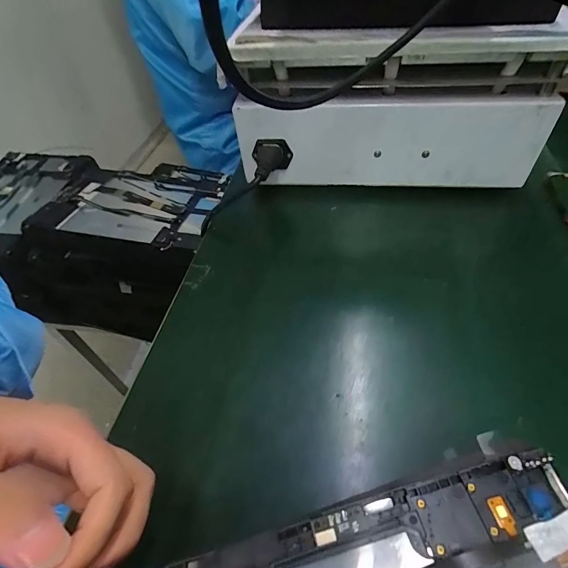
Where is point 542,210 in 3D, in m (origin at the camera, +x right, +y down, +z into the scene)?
(0.271, -0.077, 0.341)

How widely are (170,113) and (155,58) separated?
4.54 inches

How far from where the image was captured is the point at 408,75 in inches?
11.48

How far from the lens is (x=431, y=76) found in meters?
0.287

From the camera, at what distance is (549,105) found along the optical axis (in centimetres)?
28.4

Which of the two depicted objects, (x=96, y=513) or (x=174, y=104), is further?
(x=174, y=104)

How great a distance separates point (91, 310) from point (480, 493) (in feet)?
1.770

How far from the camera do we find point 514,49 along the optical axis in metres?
0.258

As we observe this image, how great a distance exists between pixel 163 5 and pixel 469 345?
0.740 meters

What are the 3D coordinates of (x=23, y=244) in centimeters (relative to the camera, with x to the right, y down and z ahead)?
(-33.2, -5.0, 44.2)

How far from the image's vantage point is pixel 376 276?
462 millimetres

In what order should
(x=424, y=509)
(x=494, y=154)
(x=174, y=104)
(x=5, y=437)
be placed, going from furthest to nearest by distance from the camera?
(x=174, y=104)
(x=494, y=154)
(x=5, y=437)
(x=424, y=509)

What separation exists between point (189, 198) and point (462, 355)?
1.501 feet

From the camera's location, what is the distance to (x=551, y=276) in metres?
0.367

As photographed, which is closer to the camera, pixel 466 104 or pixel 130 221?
pixel 466 104

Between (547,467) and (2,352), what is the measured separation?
0.287 m

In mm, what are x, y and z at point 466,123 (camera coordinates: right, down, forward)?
(167, -146, 301)

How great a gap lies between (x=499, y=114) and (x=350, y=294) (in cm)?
28.3

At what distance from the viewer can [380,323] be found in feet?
1.670

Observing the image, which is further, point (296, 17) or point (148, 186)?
point (148, 186)

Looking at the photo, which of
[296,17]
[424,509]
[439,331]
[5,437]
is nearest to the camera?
[424,509]

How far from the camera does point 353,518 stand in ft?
0.414

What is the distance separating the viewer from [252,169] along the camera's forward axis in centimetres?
39.3
